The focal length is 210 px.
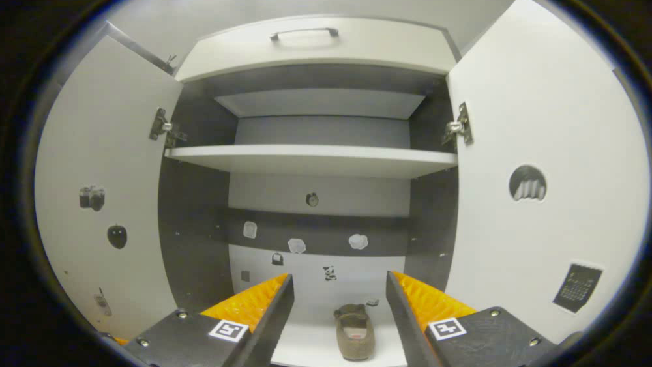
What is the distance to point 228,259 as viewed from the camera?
0.520 meters

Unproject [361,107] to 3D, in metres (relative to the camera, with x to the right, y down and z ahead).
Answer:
(0.079, -0.198, 0.444)

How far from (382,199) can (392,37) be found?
1.383 ft

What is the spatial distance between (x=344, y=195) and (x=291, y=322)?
1.396 feet

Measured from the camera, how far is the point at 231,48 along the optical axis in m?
0.273

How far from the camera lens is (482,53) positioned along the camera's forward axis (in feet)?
0.478

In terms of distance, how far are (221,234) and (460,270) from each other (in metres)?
0.540

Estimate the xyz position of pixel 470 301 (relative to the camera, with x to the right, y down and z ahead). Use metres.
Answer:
(0.167, 0.158, 0.165)

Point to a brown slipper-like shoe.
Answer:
(355, 334)

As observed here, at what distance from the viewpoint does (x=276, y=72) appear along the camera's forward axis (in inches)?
11.34

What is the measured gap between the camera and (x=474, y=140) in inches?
7.85

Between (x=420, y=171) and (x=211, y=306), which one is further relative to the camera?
(x=211, y=306)

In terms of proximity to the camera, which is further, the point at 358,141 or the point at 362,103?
the point at 358,141

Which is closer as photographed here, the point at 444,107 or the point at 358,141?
the point at 444,107

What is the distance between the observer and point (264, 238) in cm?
53.1

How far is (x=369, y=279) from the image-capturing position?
500mm

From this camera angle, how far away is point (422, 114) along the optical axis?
1.300 feet

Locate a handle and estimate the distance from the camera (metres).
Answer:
(303, 33), 0.266 metres

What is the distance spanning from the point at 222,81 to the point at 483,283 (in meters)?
0.507
